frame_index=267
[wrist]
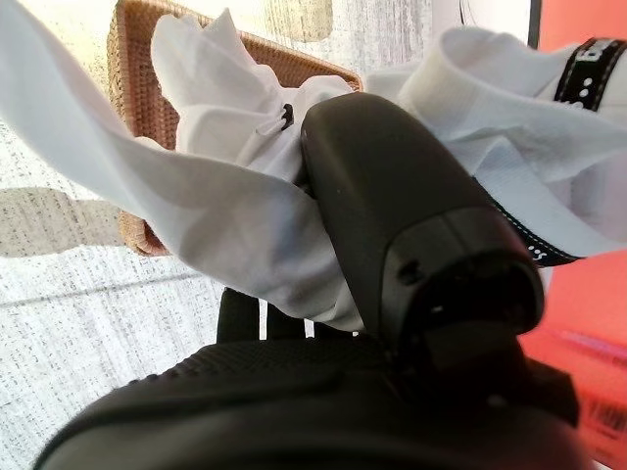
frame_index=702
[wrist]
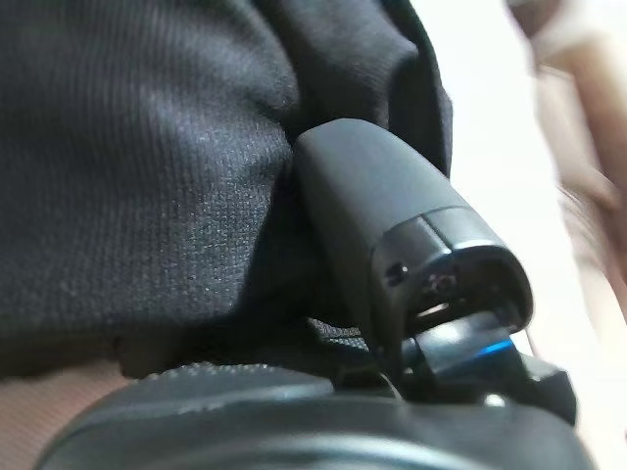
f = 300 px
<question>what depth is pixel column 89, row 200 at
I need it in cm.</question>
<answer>7</answer>
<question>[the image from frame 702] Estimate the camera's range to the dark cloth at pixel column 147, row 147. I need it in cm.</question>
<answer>7</answer>
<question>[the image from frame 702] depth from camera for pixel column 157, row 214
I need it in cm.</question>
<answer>7</answer>
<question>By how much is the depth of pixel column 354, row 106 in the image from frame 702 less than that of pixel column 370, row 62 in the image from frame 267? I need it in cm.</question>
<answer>101</answer>
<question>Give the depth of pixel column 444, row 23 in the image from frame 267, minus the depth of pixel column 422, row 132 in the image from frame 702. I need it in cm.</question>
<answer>126</answer>
